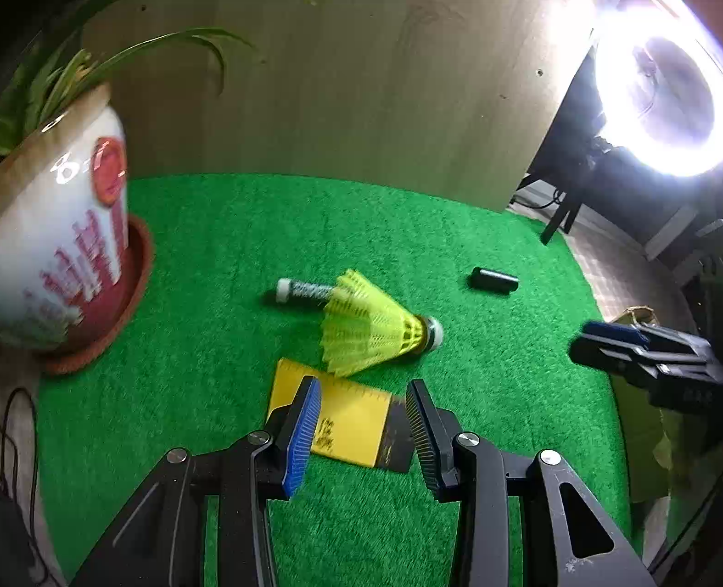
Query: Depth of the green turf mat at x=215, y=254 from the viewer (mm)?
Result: 199
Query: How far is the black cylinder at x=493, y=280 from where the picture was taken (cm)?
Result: 25
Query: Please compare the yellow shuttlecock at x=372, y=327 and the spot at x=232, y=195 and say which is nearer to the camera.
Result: yellow shuttlecock at x=372, y=327
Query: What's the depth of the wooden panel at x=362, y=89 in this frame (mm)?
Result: 216
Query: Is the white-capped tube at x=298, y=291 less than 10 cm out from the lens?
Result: No.
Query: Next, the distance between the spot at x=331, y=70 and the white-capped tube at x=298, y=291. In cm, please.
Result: 20
